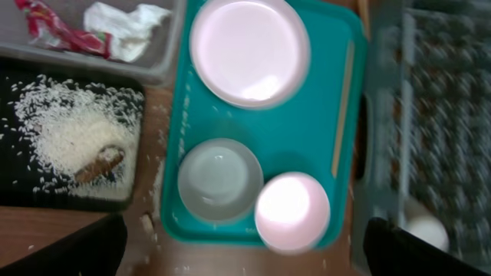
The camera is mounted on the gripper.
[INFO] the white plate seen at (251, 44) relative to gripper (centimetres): 1 to the right, 3 up and 35 forward
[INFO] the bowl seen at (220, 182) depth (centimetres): 40
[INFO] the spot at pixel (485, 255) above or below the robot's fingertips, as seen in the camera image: below
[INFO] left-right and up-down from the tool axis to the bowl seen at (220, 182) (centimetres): 4 to the left and 17 down
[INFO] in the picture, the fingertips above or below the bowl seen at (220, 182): below
